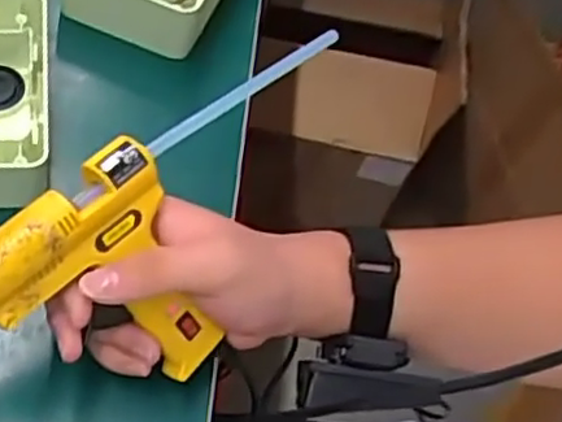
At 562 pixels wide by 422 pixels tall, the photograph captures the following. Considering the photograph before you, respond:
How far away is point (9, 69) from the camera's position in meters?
0.535

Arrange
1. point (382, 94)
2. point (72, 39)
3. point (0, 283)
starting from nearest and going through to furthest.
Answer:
1. point (0, 283)
2. point (72, 39)
3. point (382, 94)

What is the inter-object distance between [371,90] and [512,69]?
0.173m

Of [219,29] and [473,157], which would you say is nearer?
[219,29]

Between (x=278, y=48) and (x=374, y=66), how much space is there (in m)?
0.134

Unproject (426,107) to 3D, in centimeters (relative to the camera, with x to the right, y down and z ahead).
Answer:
(18.4, -13.7, 118.5)

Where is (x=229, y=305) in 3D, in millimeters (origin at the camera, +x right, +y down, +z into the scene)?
(-26, 47, 409)

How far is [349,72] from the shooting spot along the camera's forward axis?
1.166m

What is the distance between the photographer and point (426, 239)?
1.562 feet

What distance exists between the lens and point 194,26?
21.98 inches

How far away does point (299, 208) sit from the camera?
121.0 cm

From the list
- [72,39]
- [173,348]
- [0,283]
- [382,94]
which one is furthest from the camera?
[382,94]

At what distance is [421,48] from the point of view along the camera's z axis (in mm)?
1252

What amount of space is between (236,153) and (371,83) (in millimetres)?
741

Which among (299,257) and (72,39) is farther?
(72,39)

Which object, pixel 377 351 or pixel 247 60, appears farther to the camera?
pixel 247 60

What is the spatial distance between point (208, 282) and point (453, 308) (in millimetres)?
141

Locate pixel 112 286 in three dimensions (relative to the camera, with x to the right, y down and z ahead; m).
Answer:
(-0.079, 0.036, 0.379)

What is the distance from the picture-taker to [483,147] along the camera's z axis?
118.6 centimetres

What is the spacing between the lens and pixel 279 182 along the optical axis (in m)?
1.185

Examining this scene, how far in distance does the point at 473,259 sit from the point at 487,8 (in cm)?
77.9

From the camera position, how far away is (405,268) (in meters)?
0.462

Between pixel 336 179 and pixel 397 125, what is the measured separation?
10.8cm
